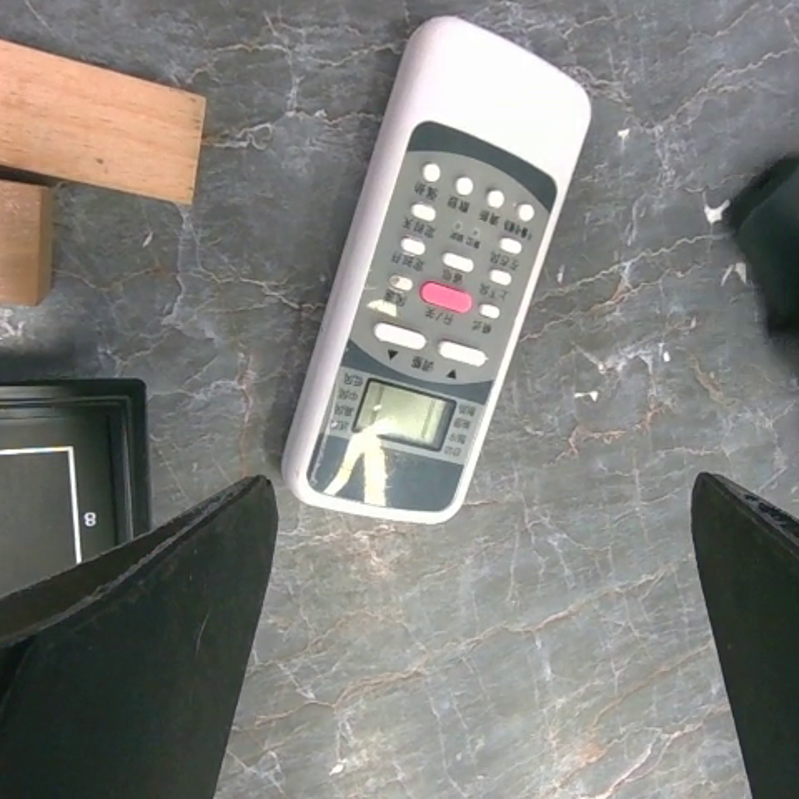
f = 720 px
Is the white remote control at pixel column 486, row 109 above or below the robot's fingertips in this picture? Above.
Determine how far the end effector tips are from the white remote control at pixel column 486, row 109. 102 mm.
